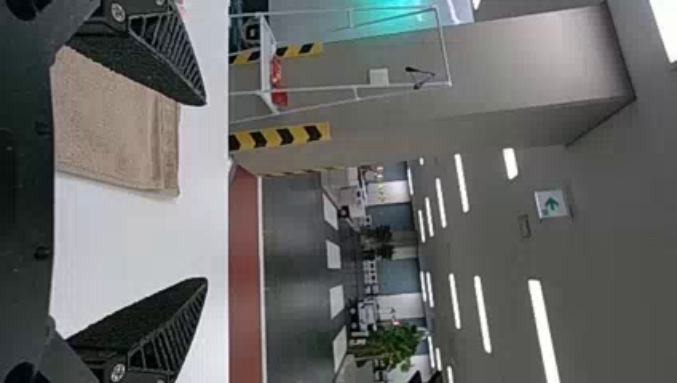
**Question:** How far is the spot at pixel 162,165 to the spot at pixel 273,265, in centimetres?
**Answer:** Around 317.4 cm.

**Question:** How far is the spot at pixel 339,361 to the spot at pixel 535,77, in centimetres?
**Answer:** Around 624.0 cm.

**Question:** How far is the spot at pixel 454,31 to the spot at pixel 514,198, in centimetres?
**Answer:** Around 250.3 cm.

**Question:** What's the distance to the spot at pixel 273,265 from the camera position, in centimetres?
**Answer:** Roughly 345.3 cm.

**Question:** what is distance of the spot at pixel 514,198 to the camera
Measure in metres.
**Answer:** Around 4.125 m.

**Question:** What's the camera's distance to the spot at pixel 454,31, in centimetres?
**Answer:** 233.8 cm.

